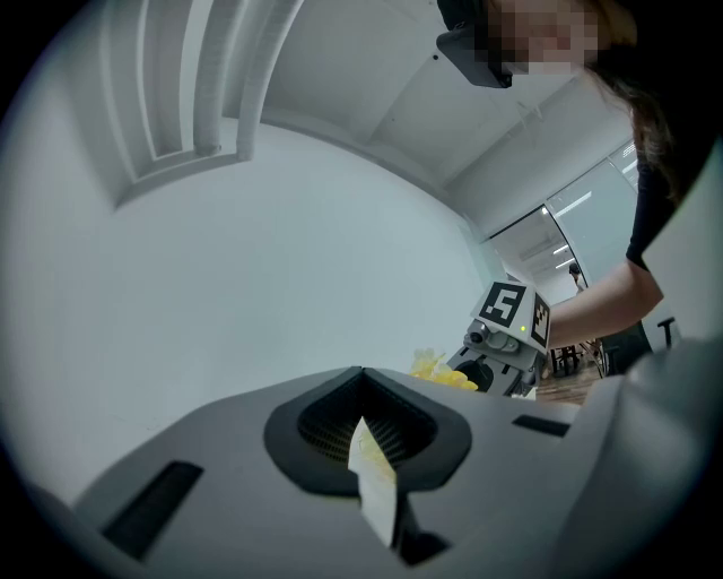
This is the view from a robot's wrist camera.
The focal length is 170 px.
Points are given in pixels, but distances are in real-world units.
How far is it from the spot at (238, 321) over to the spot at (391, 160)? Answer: The distance is about 2.309 m.
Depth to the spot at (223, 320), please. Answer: The spot at (223, 320) sits about 0.411 m away.
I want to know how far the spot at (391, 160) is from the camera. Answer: Looks like 1.830 m.
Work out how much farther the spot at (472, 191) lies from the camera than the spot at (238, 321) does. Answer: The spot at (472, 191) is farther by 1.942 m.
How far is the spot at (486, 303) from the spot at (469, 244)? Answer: Somewhere around 1.786 m.
